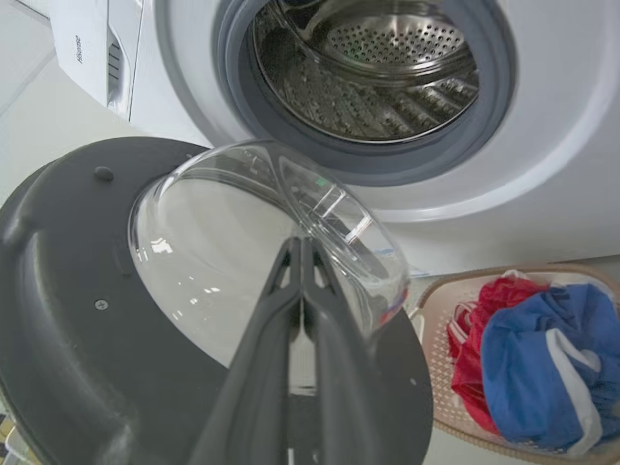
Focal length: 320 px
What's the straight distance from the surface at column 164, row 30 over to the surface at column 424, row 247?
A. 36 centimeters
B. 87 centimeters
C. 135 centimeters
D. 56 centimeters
D. 56 centimeters
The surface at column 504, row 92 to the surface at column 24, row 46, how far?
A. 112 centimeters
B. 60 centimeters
A. 112 centimeters
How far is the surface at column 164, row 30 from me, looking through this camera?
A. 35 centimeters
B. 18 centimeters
A. 35 centimeters
